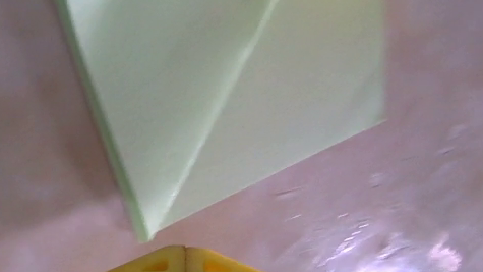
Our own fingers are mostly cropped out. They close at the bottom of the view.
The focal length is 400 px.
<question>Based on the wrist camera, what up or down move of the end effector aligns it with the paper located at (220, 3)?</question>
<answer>Up: 53 mm.</answer>
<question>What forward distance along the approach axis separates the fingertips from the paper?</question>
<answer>40 mm.</answer>
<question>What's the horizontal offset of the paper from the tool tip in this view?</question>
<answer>Right: 9 mm.</answer>
